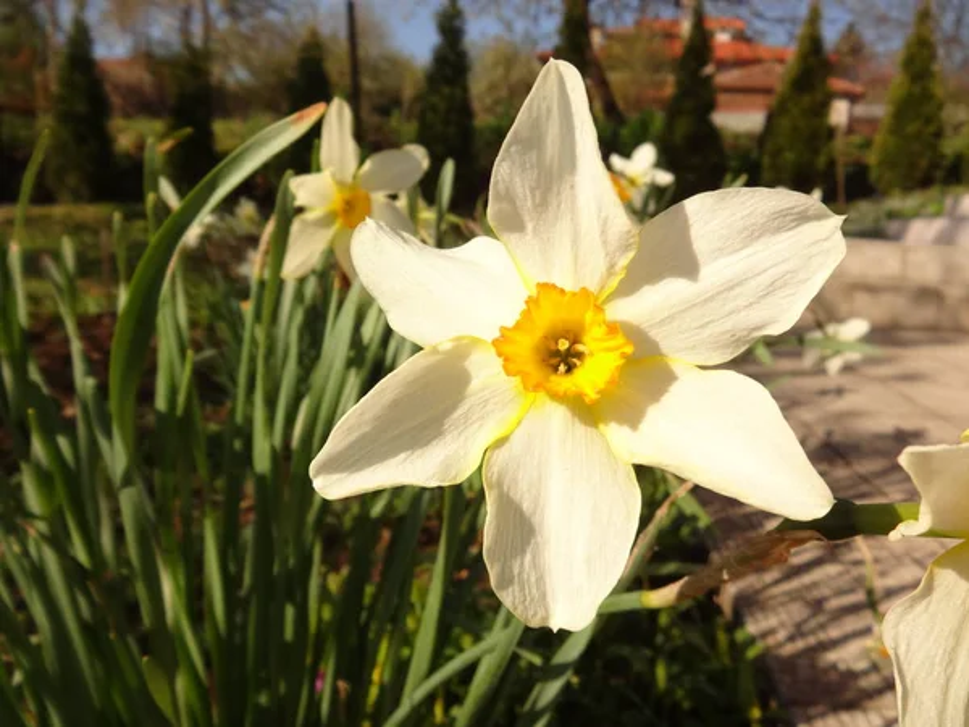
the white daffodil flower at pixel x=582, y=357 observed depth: 0.18 meters
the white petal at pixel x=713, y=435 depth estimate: 0.16 meters
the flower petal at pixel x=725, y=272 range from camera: 0.16 meters
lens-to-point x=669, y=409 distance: 0.16 meters
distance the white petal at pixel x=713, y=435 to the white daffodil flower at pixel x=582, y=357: 0.03 meters
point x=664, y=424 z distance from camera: 0.16 meters
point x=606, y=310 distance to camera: 0.17 meters
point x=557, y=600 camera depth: 0.15 meters
